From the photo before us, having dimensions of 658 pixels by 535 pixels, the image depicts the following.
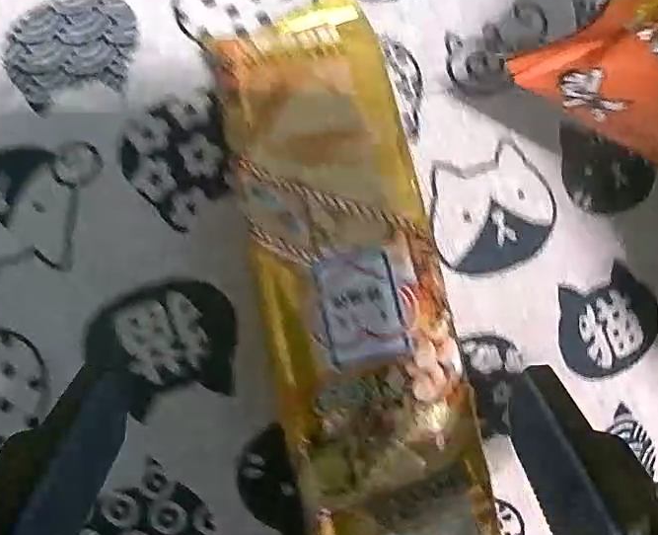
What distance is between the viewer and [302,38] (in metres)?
0.138

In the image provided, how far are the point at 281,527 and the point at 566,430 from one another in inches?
3.31

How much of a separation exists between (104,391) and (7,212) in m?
0.068

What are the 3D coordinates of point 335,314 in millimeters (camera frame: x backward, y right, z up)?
(-128, 1, -10)

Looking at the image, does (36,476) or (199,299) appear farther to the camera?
(199,299)

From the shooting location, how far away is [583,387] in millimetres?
167

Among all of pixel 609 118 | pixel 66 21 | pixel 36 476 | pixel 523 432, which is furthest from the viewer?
pixel 66 21

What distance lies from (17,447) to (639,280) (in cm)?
17.6

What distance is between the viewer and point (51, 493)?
7.9 centimetres

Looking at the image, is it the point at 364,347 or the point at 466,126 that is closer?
the point at 364,347

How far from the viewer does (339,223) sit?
0.430 ft

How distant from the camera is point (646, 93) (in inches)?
4.67

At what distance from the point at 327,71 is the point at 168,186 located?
0.170ft

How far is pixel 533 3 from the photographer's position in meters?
0.181

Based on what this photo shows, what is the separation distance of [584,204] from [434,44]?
0.224ft

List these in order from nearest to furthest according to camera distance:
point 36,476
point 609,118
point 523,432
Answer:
point 36,476 < point 523,432 < point 609,118

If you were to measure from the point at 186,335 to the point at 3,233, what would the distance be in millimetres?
55

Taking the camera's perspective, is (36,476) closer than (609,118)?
Yes

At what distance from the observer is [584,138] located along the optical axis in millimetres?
180

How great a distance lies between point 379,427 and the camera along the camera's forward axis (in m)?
0.124

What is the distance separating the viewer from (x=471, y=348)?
0.164 m

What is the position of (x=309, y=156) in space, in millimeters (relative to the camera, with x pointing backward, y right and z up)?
(-133, -4, 25)

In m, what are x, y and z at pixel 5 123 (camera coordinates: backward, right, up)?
(-0.145, -0.088, 0.038)
